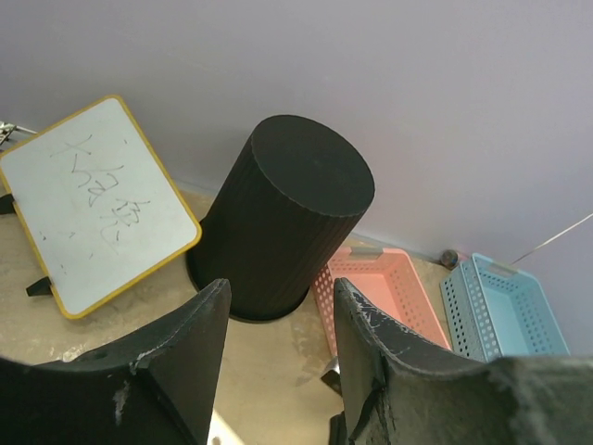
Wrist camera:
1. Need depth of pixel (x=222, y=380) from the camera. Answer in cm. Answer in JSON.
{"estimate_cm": 52.9}
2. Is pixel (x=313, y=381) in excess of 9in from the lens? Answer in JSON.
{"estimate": true}
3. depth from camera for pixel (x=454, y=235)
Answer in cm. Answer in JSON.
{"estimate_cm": 88.3}
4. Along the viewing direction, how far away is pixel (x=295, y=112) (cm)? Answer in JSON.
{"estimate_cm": 61.8}
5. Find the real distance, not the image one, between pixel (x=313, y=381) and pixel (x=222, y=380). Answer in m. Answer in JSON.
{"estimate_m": 0.152}
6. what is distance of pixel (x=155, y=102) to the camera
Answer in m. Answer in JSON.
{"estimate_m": 0.597}
